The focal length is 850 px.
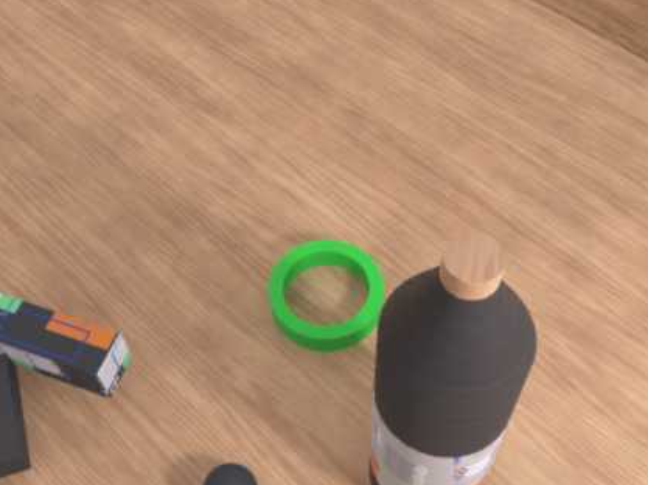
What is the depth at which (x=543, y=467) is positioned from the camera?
0.667 metres

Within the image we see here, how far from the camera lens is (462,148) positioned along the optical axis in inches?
33.51

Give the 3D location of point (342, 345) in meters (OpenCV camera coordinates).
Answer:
(0.016, 0.088, 0.723)

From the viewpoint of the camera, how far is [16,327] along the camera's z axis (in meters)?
0.698

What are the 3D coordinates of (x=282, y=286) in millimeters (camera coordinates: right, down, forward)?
(-37, 39, 738)

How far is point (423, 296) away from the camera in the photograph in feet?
1.442

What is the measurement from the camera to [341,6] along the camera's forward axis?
3.191ft

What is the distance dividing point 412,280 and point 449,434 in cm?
9.2

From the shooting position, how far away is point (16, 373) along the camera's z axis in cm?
71.8

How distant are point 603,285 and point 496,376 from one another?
13.90 inches

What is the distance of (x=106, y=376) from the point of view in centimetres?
68.8

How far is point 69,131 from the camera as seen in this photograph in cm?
87.8
